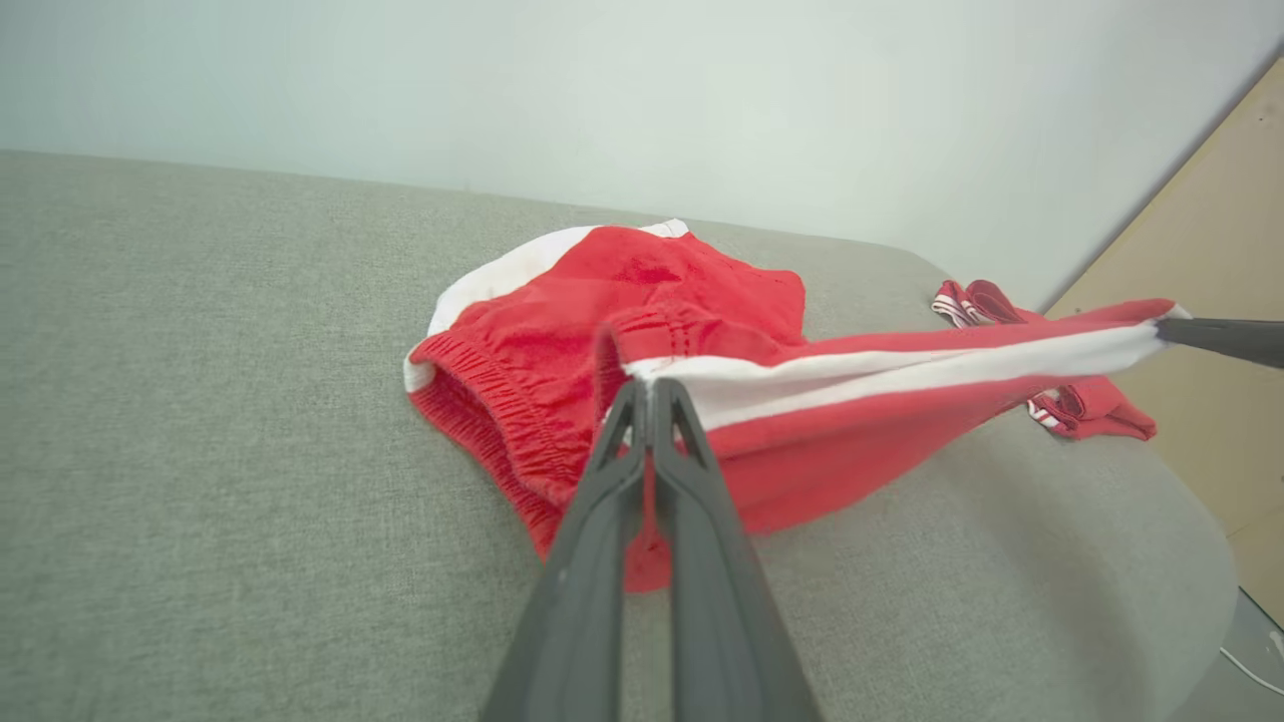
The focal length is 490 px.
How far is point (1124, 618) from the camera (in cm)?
27.7
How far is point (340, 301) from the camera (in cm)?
24.3
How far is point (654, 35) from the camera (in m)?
0.51
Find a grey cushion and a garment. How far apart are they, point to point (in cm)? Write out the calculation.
Grey cushion: at (269, 565), depth ≈ 15.5 cm
Garment: at (827, 412), depth ≈ 15.0 cm
Offset in the image plane ≈ 18.7 cm
Depth offset = 15.5 − 15.0 = 0.5 cm
Total distance = √(offset in the image plane² + depth offset²) = √(18.7² + 0.5²) = 18.7 cm
